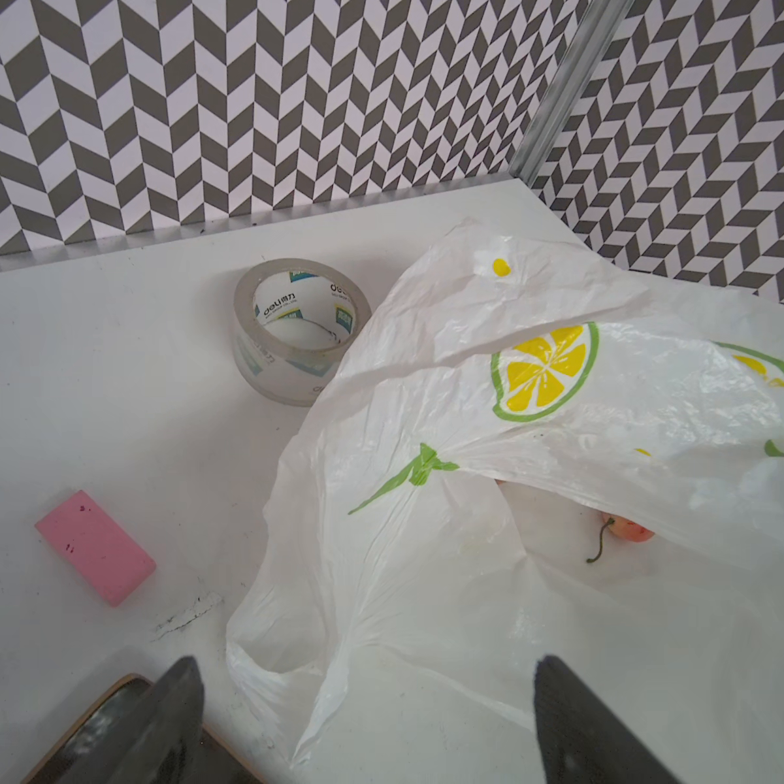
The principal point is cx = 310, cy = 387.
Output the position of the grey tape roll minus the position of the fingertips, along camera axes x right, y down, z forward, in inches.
-1.6, -5.5, 11.0

